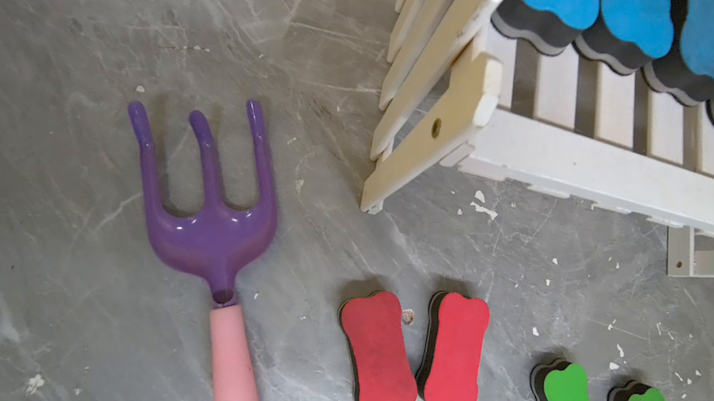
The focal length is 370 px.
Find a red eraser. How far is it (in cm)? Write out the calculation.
Pixel: (372, 317)
Opposite edges: (353, 361), (406, 350)
Apparent size = √((406 - 353)² + (361 - 350)²) = 54 px
True size ≈ 3.4 cm
Depth = focal length × true size / apparent size = 370 × 3.4 / 54 = 23.3 cm
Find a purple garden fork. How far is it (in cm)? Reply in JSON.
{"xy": [212, 242], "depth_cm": 22.4}
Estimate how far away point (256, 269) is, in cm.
23.7
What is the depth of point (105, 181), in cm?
21.9
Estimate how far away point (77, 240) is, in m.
0.211
